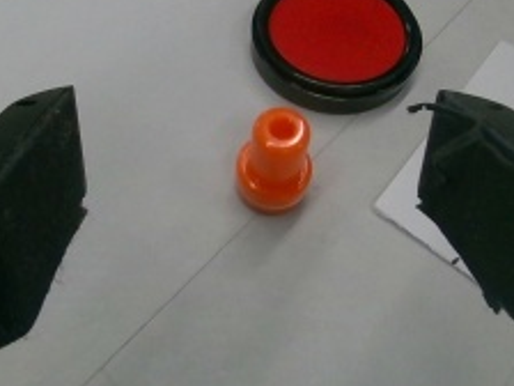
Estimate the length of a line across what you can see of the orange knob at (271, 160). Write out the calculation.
Real size ≈ 2.4 cm
Endpoints: (239, 160), (308, 160)
Size in the image = 308 − 239 = 69 px
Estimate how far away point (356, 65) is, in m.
0.193
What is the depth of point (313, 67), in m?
0.193
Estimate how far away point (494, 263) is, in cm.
8.9
